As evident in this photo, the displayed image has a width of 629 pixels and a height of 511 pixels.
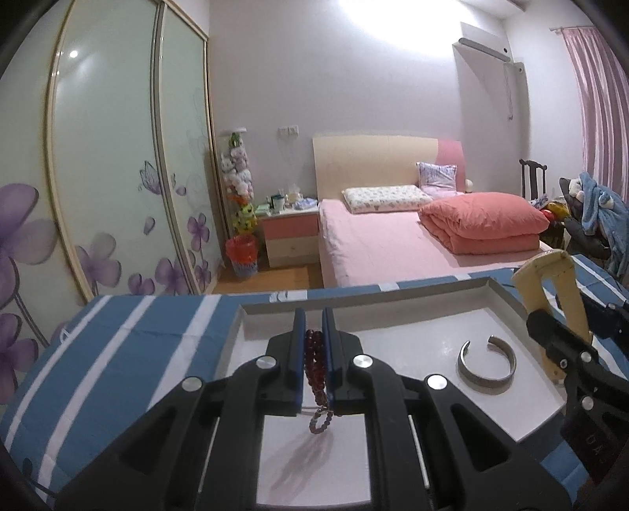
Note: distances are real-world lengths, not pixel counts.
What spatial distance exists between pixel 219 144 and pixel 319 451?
7.095ft

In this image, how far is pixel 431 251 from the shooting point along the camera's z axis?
42.91 inches

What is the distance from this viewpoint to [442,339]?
22.4 cm

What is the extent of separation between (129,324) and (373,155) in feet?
6.766

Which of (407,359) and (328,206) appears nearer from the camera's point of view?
(407,359)

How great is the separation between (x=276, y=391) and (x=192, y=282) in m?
1.583

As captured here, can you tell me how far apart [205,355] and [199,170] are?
178.0cm

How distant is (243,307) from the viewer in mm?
260

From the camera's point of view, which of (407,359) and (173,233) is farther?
(173,233)

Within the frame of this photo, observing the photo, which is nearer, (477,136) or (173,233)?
(173,233)

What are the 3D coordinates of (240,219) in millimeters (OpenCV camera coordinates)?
(-618, -306, 1951)

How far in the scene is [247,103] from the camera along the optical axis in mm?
1743

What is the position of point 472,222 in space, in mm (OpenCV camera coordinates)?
(736, -156, 938)

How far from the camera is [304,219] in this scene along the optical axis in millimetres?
1832

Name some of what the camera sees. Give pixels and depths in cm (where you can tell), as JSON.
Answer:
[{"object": "bangle", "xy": [486, 361]}, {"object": "wardrobe", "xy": [117, 157], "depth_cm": 75.8}, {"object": "tray", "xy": [413, 342], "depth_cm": 22.8}, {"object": "bed", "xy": [393, 247], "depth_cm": 115.9}]

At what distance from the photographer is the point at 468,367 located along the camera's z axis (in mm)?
173

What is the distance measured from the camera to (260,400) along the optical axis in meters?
0.065

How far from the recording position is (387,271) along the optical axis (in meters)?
0.970
